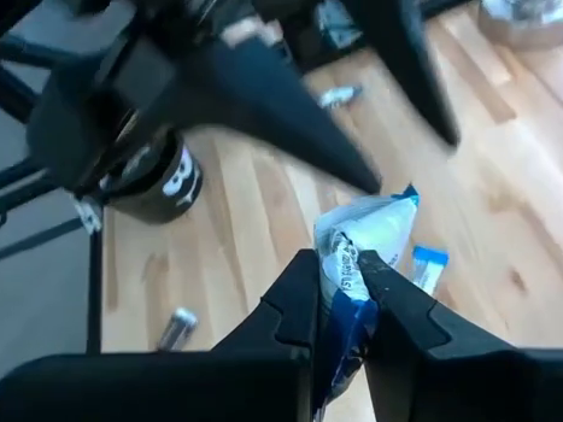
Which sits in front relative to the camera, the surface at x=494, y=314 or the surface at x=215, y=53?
the surface at x=215, y=53
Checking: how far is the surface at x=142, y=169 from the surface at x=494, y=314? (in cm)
38.1 centimetres
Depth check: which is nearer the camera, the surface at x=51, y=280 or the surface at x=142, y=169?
the surface at x=142, y=169
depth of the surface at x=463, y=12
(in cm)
51.2 centimetres
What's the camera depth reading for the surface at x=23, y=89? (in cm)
49.8 centimetres
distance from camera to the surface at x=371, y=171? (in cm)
13.1 centimetres
